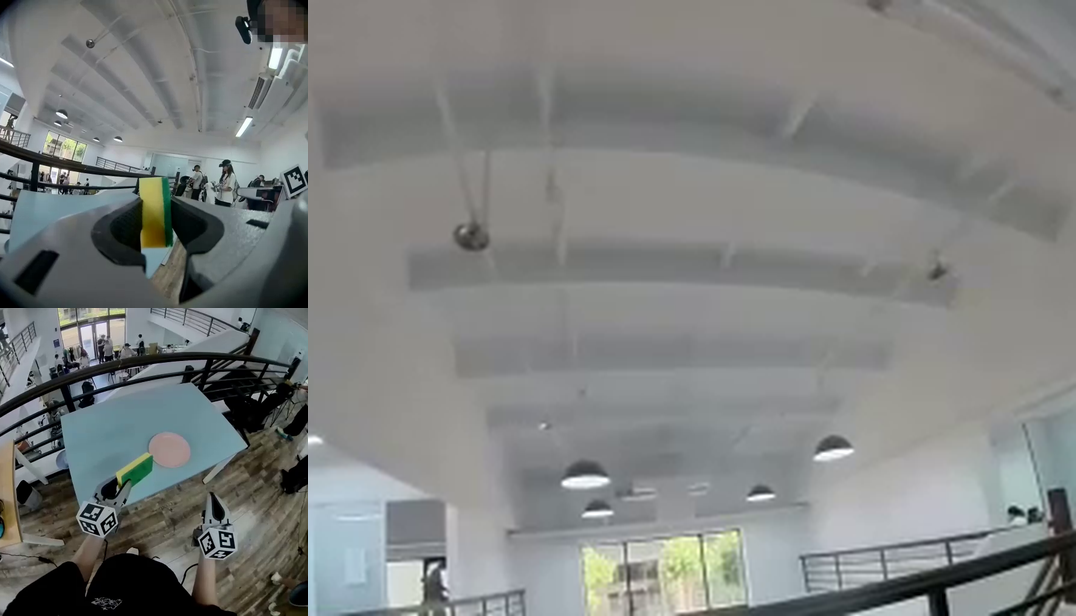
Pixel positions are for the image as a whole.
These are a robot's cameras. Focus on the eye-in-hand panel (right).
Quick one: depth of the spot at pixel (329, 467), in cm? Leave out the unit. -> 472
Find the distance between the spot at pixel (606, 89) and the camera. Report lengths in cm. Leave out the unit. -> 268
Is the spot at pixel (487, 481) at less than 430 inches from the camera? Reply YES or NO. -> YES
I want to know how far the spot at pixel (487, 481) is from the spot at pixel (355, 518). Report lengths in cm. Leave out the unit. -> 196
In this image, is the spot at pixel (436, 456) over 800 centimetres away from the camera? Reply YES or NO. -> NO
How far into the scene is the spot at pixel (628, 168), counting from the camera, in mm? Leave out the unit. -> 3235
